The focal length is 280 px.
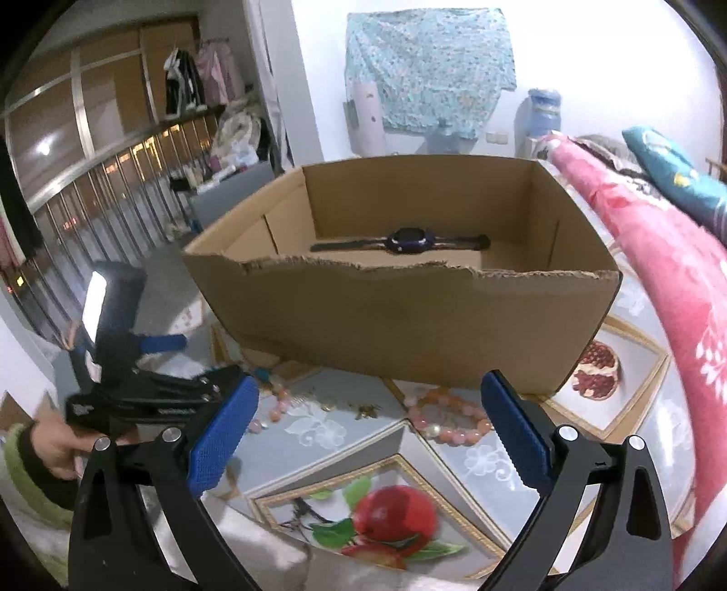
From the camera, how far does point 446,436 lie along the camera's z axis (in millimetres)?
178

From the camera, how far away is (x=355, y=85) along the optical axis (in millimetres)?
1719

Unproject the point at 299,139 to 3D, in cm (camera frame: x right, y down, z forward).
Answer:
(-53.8, -116.8, 176.2)

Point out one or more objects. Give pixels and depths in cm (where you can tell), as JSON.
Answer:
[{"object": "pale blue patterned cloth", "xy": [429, 68], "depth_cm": 154.4}, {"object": "metal railing", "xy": [90, 191]}]

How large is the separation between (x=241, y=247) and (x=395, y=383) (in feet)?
0.708

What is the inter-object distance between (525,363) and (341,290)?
0.128m

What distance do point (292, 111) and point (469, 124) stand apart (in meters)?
1.331

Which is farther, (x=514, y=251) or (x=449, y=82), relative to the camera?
(x=449, y=82)

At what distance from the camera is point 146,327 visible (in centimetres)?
110.7

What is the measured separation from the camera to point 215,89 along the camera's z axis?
161.5 cm

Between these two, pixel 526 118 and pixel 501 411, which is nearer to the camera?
pixel 501 411

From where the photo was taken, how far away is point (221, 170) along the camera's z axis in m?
1.489

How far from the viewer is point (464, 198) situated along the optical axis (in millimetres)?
344

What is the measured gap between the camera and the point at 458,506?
134 millimetres

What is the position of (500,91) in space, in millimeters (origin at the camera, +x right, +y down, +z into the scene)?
(954, -1543, 1486)

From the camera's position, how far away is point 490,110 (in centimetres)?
162.4

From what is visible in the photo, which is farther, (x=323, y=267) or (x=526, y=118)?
(x=526, y=118)

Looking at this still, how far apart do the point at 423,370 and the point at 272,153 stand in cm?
220.2
